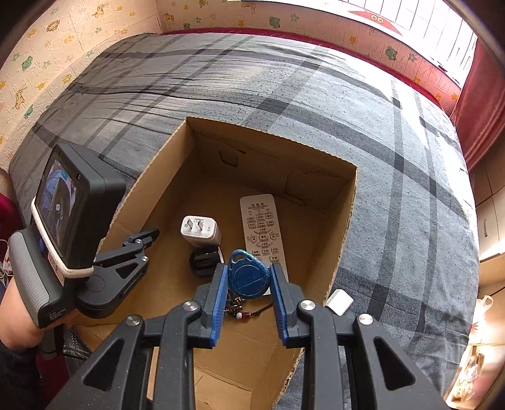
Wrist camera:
Nearer to camera: the cardboard box, or the white charger at (200, 231)?
Answer: white charger
Nearer to camera: the white remote, or the blue key fob?
Answer: blue key fob
Find the distance between the blue key fob at (248, 275) and the white charger at (200, 231). [cm] Just the number.
Answer: 12.3
From this photo, how wide is the blue key fob, in cm? Just the number.
Answer: 2.9
